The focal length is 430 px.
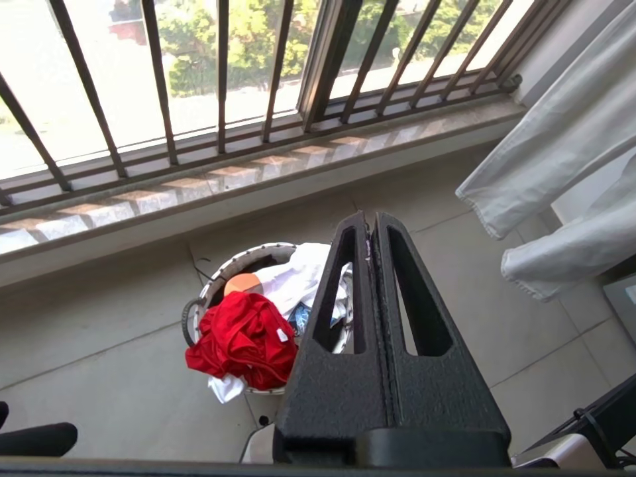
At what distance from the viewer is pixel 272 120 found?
1.263 meters

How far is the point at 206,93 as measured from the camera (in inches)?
41.99

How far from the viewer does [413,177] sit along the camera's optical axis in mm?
1720

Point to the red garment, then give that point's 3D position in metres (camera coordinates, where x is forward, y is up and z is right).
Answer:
[240, 340], at (0.922, -0.218, -0.164)

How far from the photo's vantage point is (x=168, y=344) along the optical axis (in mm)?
1326

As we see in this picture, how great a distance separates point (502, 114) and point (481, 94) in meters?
0.118

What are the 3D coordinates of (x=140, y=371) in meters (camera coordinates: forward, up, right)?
(1.282, -0.394, -0.524)

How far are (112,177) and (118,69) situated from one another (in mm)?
293

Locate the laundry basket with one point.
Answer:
[218,271]

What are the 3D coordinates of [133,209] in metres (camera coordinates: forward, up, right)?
(1.157, 0.077, -0.487)

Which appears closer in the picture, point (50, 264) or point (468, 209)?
point (50, 264)

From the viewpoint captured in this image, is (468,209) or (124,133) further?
(468,209)

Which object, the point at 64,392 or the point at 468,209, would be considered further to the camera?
the point at 468,209

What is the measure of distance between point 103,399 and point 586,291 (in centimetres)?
177.3

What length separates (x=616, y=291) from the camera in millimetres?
1630

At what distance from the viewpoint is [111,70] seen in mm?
879

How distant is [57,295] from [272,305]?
729mm

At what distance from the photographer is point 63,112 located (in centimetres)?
92.1

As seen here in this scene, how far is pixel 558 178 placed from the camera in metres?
0.915
